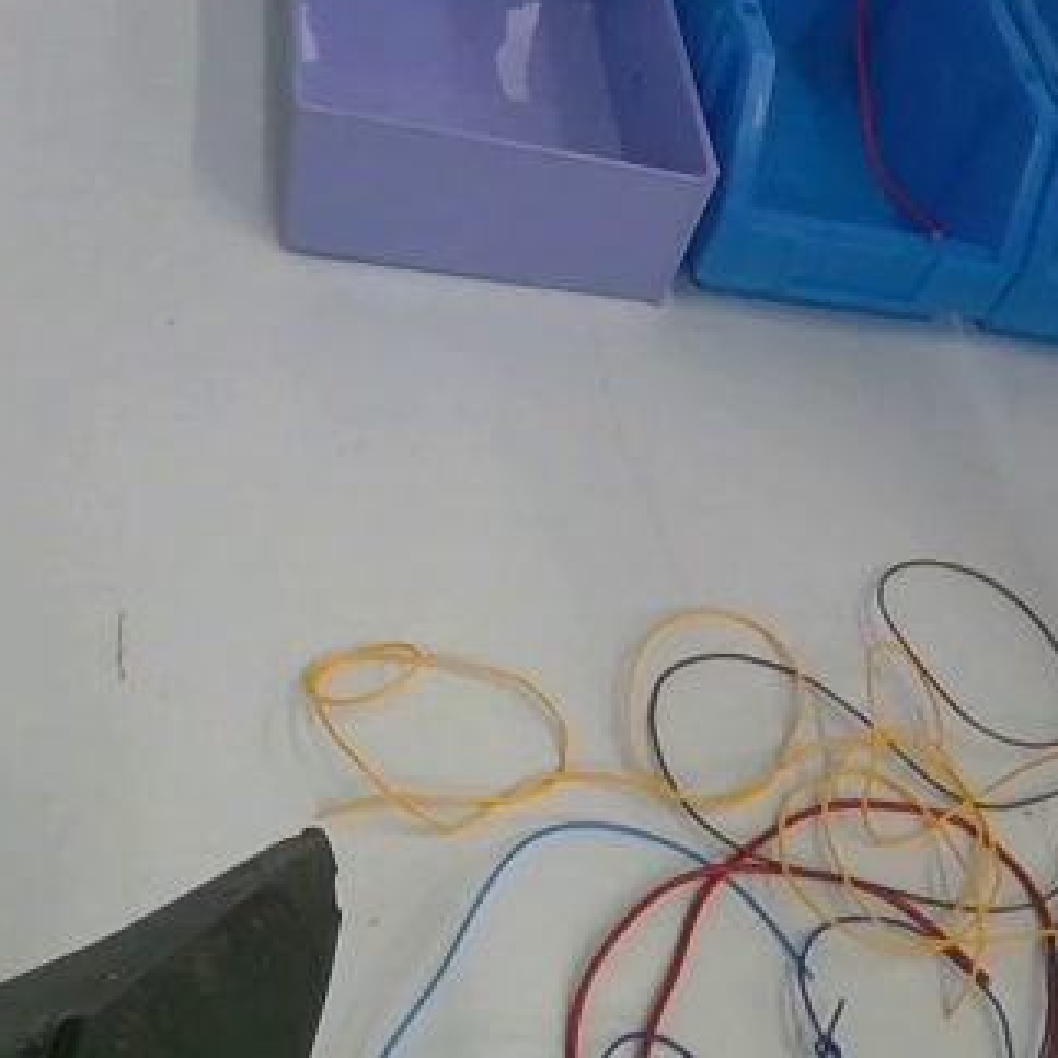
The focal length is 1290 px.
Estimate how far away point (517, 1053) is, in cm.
39.6
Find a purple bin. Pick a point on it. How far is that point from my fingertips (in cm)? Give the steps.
Where the fingertips would meet: pixel (695, 855), depth ≈ 14.9 cm
Purple bin: pixel (441, 133), depth ≈ 48.7 cm
Ahead = object depth - fingertip depth = 48.7 - 14.9 = 33.8 cm
Right of the fingertips ≈ -10.1 cm
Down from the fingertips ≈ -23.5 cm
Straight-line distance = √(ahead² + right² + down²) = √(33.8² + (-10.1)² + (-23.5)²) = 42.4 cm
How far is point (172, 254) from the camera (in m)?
0.504
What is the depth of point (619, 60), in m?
0.632
